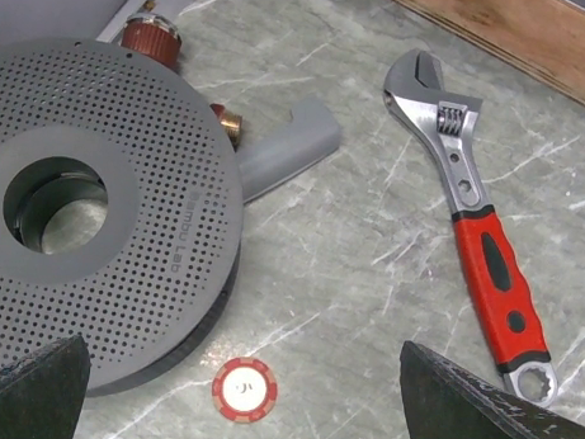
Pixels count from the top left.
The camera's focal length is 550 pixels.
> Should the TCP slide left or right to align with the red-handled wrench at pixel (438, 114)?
right
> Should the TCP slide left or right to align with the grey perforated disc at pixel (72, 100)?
left
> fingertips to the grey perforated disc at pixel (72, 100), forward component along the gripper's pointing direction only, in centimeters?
19
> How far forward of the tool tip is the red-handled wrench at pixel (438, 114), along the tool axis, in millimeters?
250
